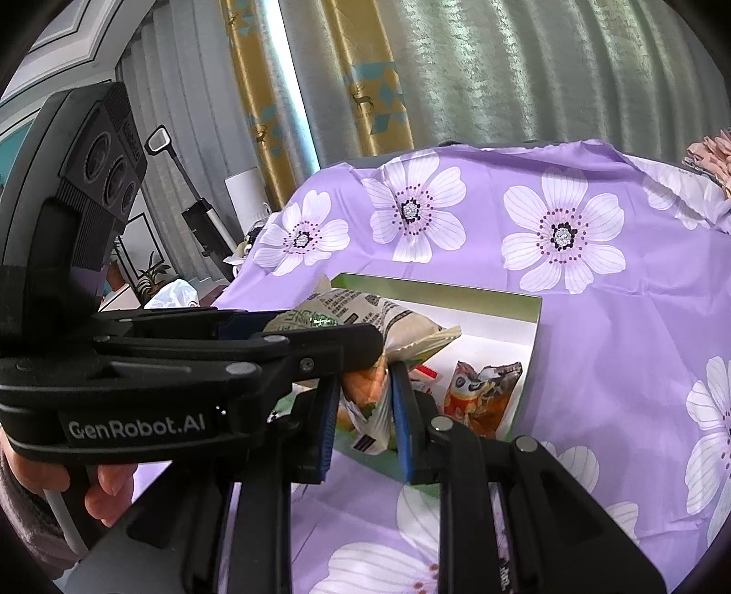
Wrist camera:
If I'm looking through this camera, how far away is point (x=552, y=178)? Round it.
Approximately 15 inches.
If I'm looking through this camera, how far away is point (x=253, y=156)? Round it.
Approximately 46 inches.
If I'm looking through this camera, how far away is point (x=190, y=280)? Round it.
Approximately 82 inches.
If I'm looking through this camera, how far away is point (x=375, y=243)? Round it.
Approximately 24 inches.
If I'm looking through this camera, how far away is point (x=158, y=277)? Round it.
Approximately 74 inches.
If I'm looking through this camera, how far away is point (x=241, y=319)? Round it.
Approximately 5 inches.
